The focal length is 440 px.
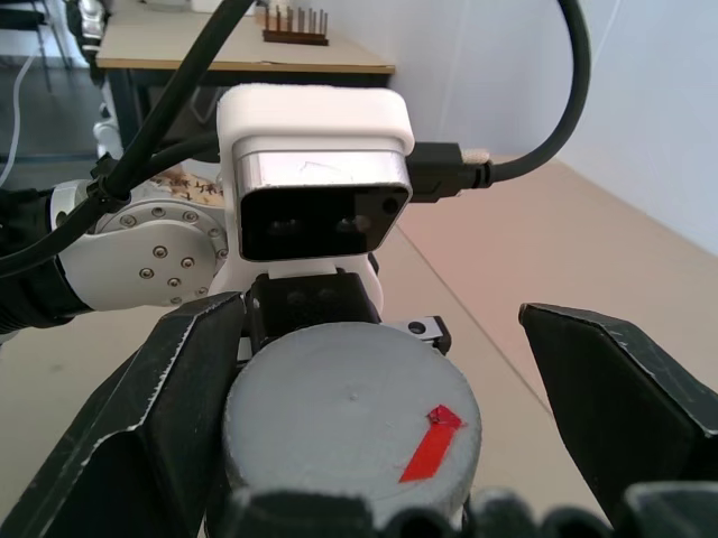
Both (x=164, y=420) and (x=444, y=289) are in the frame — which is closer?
(x=164, y=420)

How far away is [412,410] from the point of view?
0.083 m

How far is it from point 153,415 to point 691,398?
73 mm

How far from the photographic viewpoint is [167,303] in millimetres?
198

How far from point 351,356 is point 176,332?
37 mm

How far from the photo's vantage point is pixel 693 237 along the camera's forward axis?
58.2cm

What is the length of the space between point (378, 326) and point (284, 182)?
0.126ft

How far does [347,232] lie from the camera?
0.383ft

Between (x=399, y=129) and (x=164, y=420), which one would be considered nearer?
(x=164, y=420)

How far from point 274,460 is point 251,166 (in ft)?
0.191

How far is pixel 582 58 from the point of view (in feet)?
0.419

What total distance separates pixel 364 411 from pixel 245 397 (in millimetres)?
23

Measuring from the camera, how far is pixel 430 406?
0.083 meters

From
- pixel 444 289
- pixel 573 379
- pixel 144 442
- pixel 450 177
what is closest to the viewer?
pixel 144 442

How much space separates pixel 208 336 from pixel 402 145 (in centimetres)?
6.2

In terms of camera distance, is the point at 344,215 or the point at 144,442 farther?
the point at 344,215

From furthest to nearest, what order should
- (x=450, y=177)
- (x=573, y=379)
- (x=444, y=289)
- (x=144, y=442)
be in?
(x=444, y=289) → (x=450, y=177) → (x=573, y=379) → (x=144, y=442)

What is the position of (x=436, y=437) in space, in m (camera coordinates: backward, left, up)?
(-0.078, -0.015, -0.030)

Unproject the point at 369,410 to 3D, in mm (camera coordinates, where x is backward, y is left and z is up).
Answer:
(-82, -3, -26)

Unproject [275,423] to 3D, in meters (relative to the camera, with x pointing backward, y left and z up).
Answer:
(-0.080, 0.014, -0.028)

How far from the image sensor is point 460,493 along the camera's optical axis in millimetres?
74

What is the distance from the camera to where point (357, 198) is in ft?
0.336

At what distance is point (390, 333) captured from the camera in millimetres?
100
